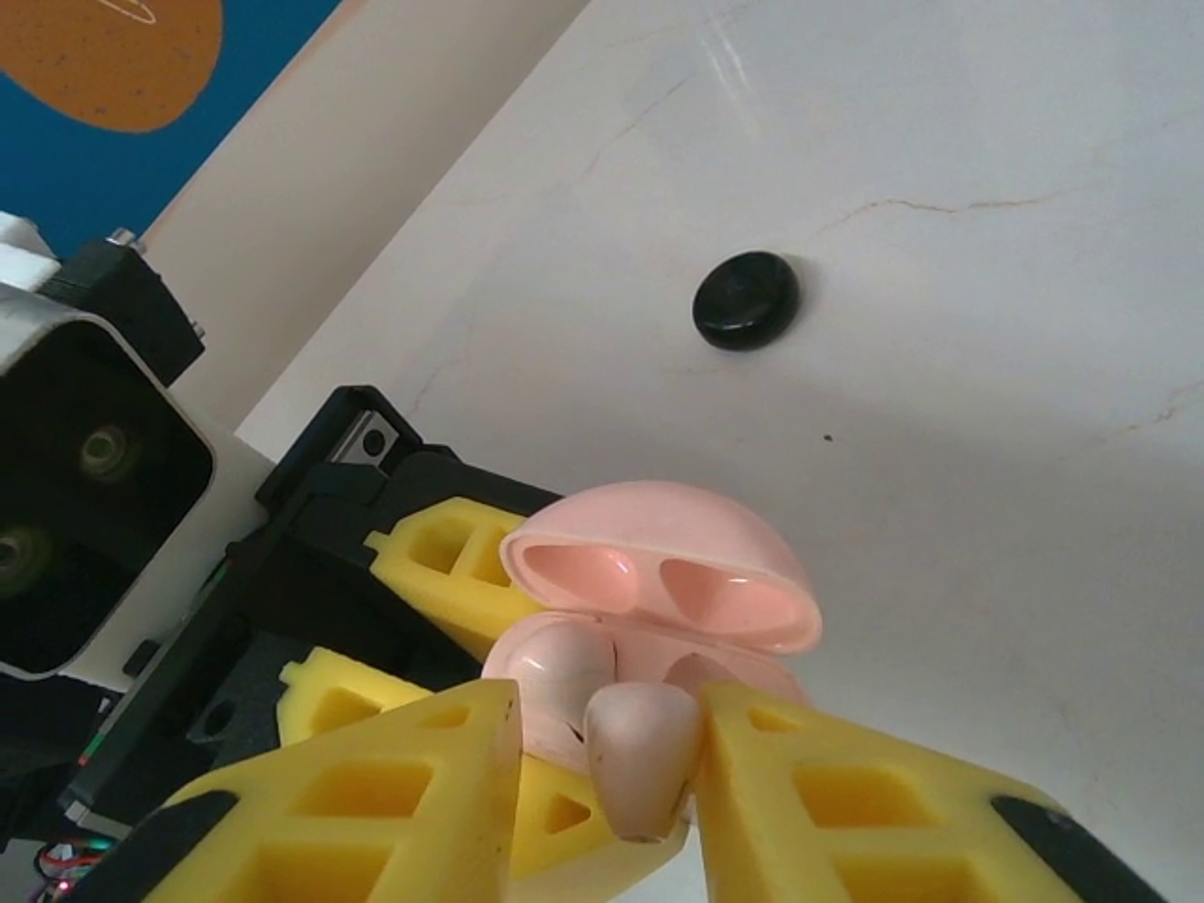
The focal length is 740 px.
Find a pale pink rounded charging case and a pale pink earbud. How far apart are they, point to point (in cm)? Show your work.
Pale pink rounded charging case: at (697, 587), depth ≈ 10.5 cm
Pale pink earbud: at (642, 725), depth ≈ 7.8 cm
Offset in the image plane ≈ 1.3 cm
Depth offset = 10.5 - 7.8 = 2.7 cm
Distance = √(offset in the image plane² + depth offset²) = √(1.3² + 2.7²) = 3.0 cm
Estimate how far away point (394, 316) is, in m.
0.544
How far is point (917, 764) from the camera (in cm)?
6.8
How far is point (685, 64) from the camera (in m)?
0.491
